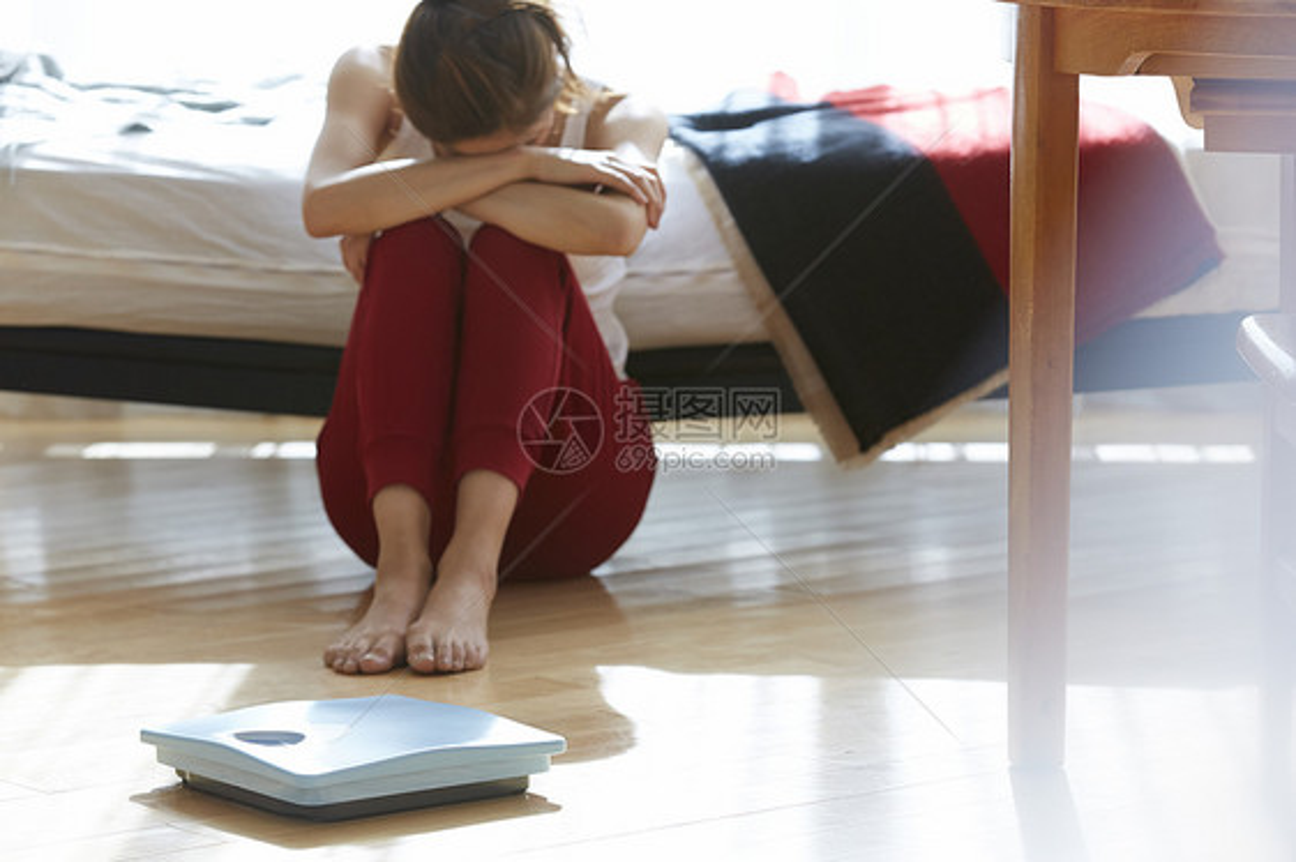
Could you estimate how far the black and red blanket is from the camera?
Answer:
3.58 m
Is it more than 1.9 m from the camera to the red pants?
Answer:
yes
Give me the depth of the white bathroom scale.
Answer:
2.44 m
